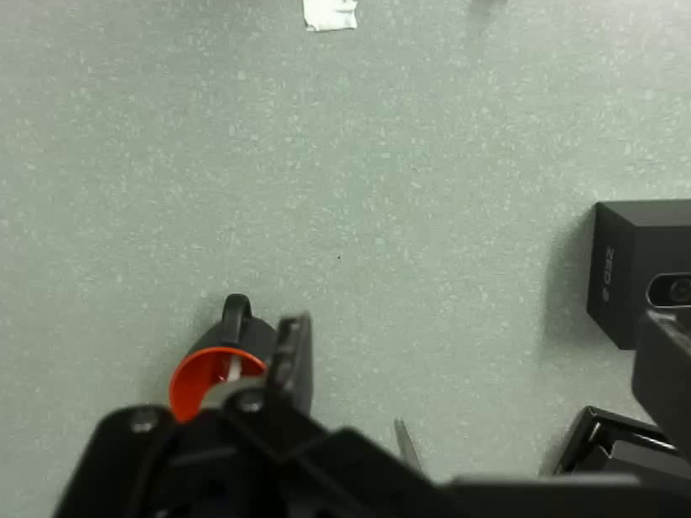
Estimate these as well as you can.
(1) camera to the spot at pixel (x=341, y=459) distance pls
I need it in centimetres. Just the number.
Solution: 9.2
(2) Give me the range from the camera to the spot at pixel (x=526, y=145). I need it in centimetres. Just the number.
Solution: 50.1
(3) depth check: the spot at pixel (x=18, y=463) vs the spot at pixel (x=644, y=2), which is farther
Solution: spot at pixel (x=18, y=463)
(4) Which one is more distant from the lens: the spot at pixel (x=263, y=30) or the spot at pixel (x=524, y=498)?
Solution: spot at pixel (x=263, y=30)
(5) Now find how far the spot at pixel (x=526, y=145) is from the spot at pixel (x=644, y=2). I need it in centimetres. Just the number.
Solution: 13.4
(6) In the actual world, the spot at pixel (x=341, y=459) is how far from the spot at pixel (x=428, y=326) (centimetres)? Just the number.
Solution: 46.7
